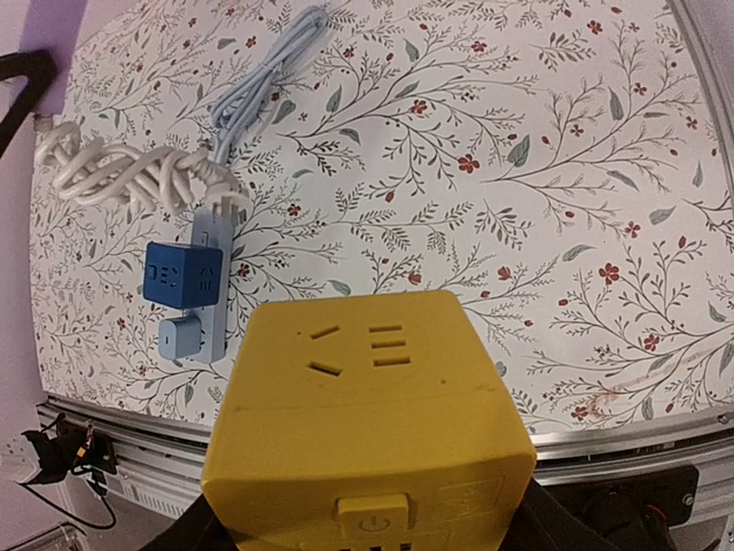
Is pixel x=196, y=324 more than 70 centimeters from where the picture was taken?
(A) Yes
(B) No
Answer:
(B)
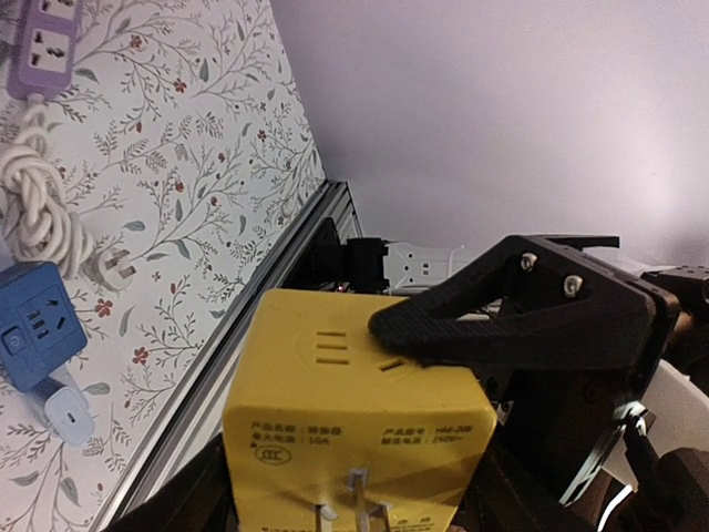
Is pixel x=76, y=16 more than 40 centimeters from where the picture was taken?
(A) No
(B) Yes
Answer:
(A)
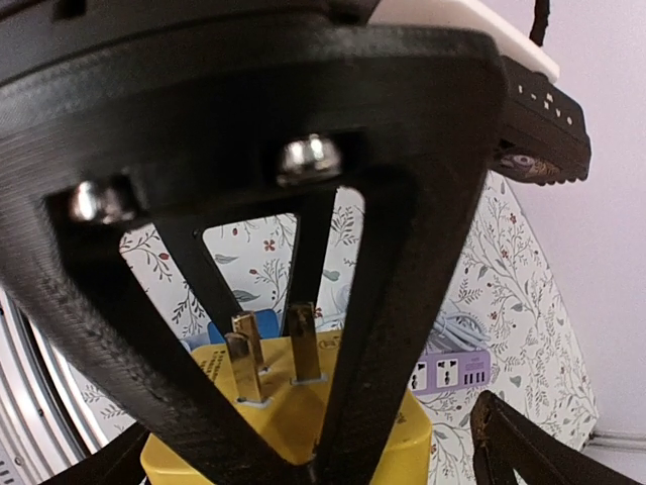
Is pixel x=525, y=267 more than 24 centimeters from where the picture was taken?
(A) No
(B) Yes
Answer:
(B)
